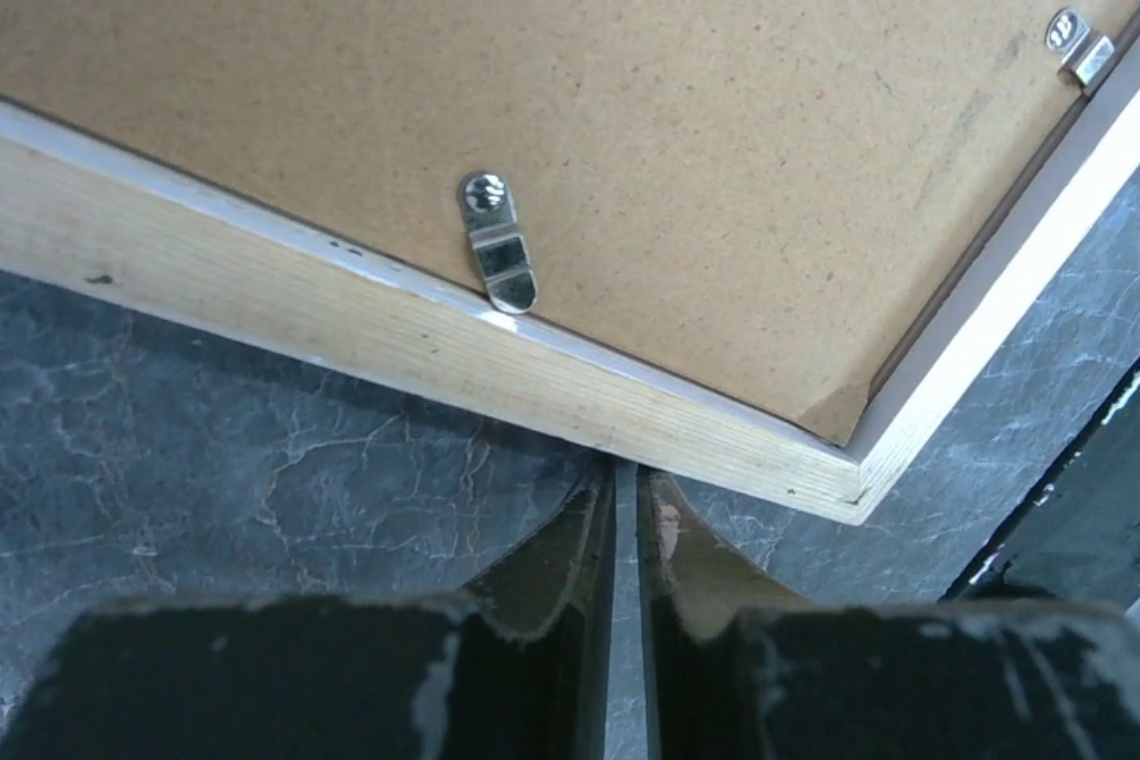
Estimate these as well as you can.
The small clips has a depth from the camera of 11.7 centimeters.
The maximum extent of the small clips is roughly 2.4 centimeters.
